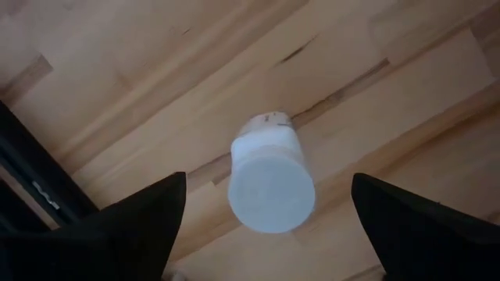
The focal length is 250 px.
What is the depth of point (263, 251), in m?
0.217
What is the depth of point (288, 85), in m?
0.177
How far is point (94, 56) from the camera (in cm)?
18.3
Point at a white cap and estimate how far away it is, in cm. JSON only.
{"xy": [272, 187], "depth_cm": 10.8}
